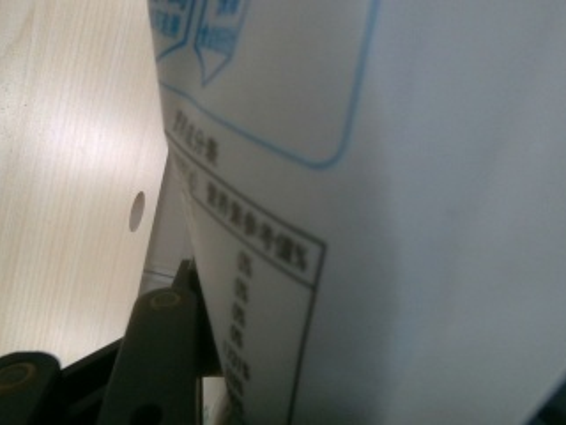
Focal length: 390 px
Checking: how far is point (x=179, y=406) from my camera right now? 5.5 cm or so.
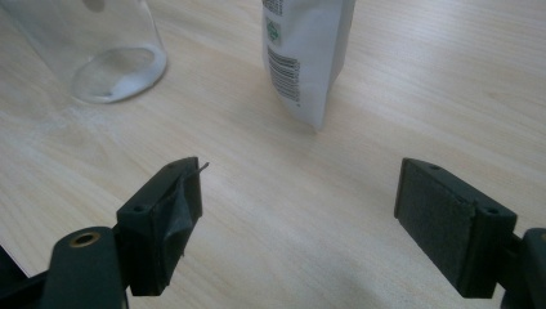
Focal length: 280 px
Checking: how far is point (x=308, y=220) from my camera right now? 14.7 cm or so.
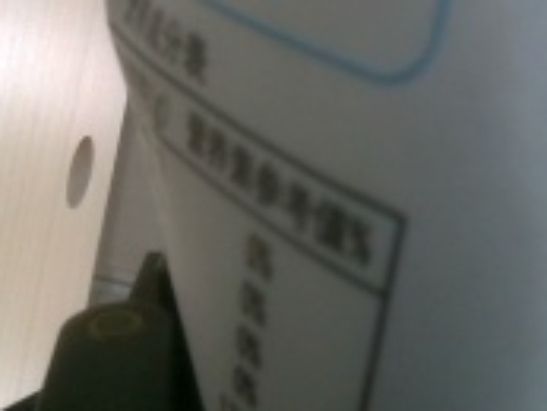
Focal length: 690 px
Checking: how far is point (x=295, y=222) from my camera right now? 6.1 cm or so.
